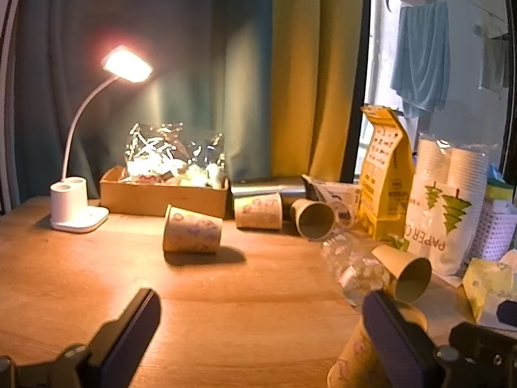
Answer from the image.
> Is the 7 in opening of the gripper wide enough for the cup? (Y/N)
Y
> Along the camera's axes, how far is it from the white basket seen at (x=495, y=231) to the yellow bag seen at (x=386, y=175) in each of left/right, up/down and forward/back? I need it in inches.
7 to the left, 4 up, 5 forward
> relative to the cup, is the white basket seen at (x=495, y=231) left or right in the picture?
right
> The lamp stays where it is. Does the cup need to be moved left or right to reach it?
left
